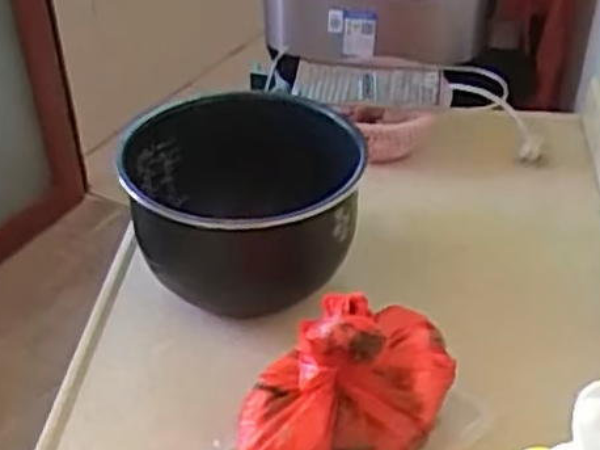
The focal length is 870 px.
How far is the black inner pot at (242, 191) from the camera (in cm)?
84.9
